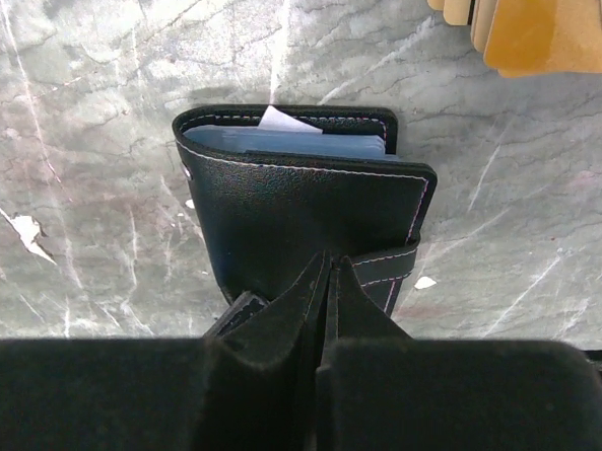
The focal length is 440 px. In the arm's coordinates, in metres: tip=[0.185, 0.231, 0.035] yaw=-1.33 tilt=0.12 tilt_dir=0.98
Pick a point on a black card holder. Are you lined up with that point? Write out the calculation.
Black card holder: pixel (287, 207)
Where the gripper would land: (334, 238)
Offset right in the image ≈ -0.015 m
Offset up in the image ≈ 0.015 m
Image right, in the arm's axes = (cos(yaw), sin(yaw)) = (cos(-1.33), sin(-1.33)) = (0.238, -0.971)
Image up, in the arm's axes = (-sin(yaw), cos(yaw)) = (0.971, 0.238)
Move = offset right × image right + offset up × image up = -0.015 × (0.238, -0.971) + 0.015 × (0.971, 0.238) = (0.011, 0.018) m
Target = tip + move = (0.185, 0.231) + (0.011, 0.018) = (0.196, 0.249) m
Length of the move = √(0.011² + 0.018²) = 0.021 m
Lined up (within 0.02 m)? 0.021 ≥ 0.02, so no
